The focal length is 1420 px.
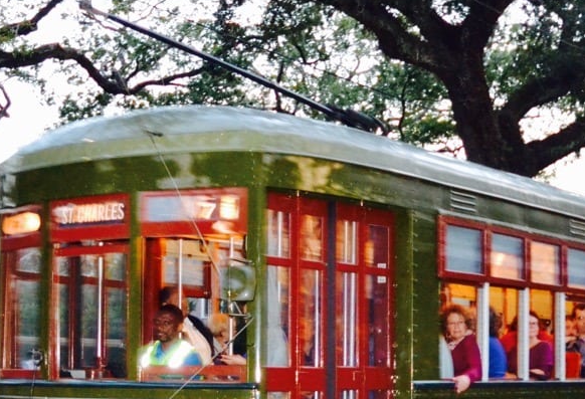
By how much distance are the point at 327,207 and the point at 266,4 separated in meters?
14.1

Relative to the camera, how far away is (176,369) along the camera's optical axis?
29.0 ft

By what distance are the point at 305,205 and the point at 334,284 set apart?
0.58 meters

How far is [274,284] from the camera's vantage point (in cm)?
892

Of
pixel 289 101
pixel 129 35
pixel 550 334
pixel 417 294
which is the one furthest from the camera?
pixel 289 101

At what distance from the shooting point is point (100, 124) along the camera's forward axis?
373 inches

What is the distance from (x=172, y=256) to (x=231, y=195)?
1.97 feet

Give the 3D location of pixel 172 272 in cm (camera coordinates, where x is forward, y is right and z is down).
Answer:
(910, -77, 47)

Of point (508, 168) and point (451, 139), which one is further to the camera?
point (451, 139)

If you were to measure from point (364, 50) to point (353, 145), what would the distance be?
22.8 meters

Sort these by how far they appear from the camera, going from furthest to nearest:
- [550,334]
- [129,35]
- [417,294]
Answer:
[129,35] > [550,334] > [417,294]

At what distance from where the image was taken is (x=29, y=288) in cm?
945

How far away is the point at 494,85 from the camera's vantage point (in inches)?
1211

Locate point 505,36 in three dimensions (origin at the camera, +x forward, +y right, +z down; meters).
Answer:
(27.70, 4.02, -3.08)

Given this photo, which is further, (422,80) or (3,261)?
(422,80)

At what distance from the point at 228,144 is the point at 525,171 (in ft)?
50.9

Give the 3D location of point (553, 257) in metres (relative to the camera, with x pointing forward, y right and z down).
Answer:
(12.08, 2.17, 0.49)

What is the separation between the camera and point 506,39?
2767 cm

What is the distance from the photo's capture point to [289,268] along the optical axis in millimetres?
9056

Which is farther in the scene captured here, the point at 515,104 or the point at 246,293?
the point at 515,104

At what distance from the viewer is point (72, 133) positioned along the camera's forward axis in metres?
9.56

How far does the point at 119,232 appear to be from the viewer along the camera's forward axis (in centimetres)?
909

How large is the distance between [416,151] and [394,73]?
20.8 m
